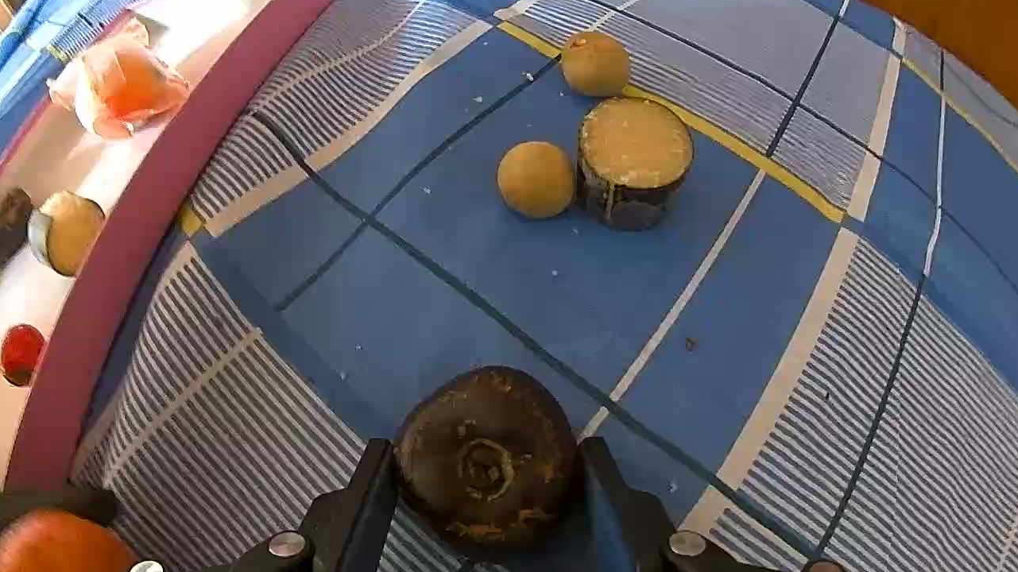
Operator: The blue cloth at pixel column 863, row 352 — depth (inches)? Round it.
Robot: 5 inches.
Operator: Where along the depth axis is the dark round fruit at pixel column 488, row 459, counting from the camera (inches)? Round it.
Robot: 4 inches.
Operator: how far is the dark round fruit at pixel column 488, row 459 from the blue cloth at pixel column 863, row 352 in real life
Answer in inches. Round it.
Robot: 5 inches.
